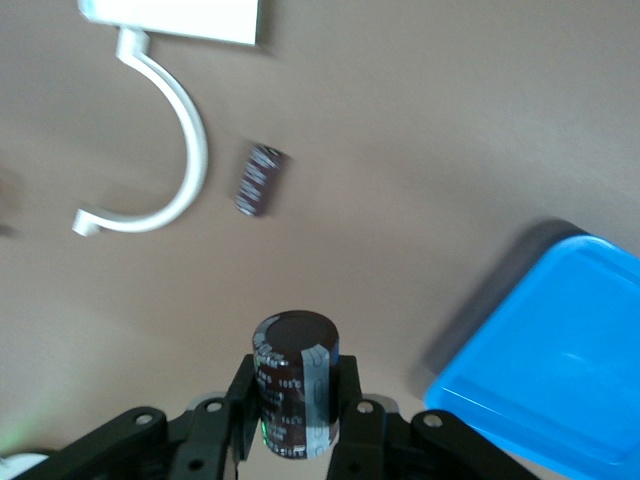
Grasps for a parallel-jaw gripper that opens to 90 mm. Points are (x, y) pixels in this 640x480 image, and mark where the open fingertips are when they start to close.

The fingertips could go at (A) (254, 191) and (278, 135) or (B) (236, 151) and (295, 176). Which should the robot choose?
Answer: B

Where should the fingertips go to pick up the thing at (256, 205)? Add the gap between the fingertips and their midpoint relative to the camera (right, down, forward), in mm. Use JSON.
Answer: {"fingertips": [[238, 169], [284, 187]], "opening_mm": 46, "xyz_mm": [-58, -62, 365]}

